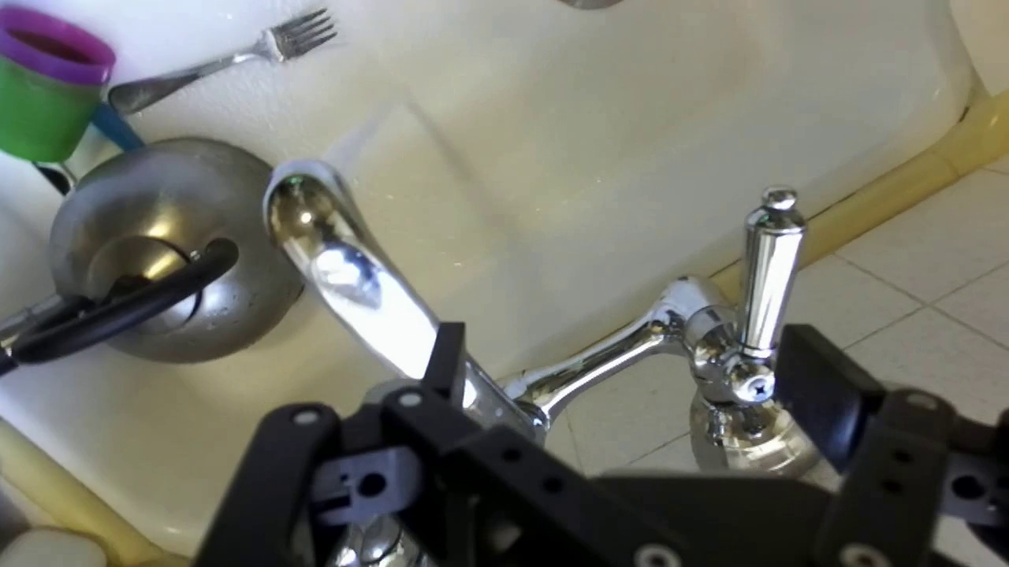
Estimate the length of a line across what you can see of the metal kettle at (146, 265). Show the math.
Real size ≈ 16.8 cm
Edges: (139, 150), (152, 359)
Size in the image = √((152 − 139)² + (359 − 150)²) = 209 px
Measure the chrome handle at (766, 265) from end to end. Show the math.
Real size ≈ 6.3 cm
Edges: (746, 354), (784, 186)
Size in the image = √((784 − 746)² + (354 − 186)²) = 172 px
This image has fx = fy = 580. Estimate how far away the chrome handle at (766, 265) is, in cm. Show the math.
Depth = focal length × real size ÷ size in the image = 580 × 6.3 ÷ 172 = 21.2 cm
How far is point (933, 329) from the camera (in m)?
0.305
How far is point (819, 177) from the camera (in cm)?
42.6
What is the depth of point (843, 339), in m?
0.334
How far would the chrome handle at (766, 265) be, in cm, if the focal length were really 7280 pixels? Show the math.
Depth = focal length × real size ÷ size in the image = 7280 × 6.3 ÷ 172 = 266.7 cm
